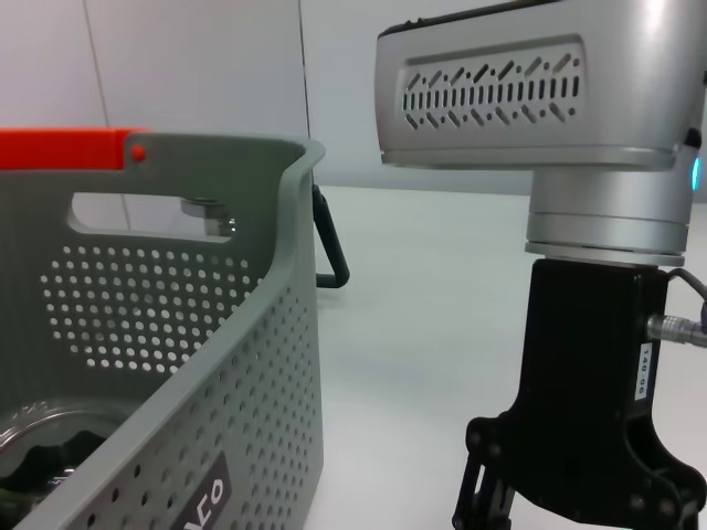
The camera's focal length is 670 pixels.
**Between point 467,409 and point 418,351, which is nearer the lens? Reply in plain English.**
Weighing point 418,351 against point 467,409 for camera distance, the nearer is point 467,409.

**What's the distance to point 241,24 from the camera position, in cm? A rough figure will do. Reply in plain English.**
The camera sees point 241,24 at a depth of 74 cm.

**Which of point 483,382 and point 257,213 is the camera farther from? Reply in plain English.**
Between point 483,382 and point 257,213, the object deeper in the scene is point 483,382.

